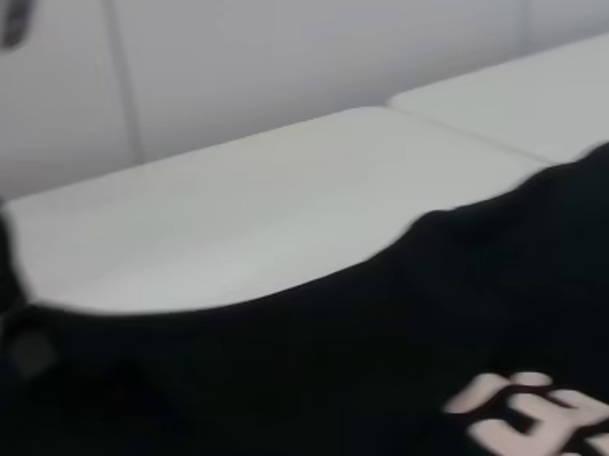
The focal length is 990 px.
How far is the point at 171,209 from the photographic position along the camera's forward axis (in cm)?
69.4

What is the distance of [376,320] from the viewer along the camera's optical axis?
1.617 feet

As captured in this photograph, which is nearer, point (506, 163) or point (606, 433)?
point (606, 433)

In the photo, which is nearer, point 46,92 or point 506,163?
point 506,163

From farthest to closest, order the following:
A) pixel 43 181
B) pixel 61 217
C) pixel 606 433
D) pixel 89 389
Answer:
pixel 43 181 > pixel 61 217 > pixel 89 389 > pixel 606 433

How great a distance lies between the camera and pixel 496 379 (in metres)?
0.43

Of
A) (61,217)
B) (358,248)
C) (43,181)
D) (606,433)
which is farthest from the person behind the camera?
(43,181)

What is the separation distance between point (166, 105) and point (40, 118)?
10.7 cm

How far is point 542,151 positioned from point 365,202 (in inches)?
5.48

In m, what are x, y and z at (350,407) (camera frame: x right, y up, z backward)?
(0.020, -0.078, -0.430)

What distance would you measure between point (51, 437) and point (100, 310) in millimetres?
124

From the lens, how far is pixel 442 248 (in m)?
0.56

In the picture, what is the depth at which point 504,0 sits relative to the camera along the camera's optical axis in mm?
954

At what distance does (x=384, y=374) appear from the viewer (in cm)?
45.1

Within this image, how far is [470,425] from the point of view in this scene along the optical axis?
408 millimetres

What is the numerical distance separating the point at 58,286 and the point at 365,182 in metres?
0.22

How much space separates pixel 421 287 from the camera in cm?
51.9

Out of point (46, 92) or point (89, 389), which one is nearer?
point (89, 389)

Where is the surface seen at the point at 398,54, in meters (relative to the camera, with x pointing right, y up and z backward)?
(0.088, 0.163, -0.932)

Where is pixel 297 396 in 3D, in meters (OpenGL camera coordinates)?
(-0.003, -0.075, -0.443)

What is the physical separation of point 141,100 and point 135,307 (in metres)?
0.34

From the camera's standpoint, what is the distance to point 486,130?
0.76 metres

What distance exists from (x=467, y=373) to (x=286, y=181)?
0.987 feet
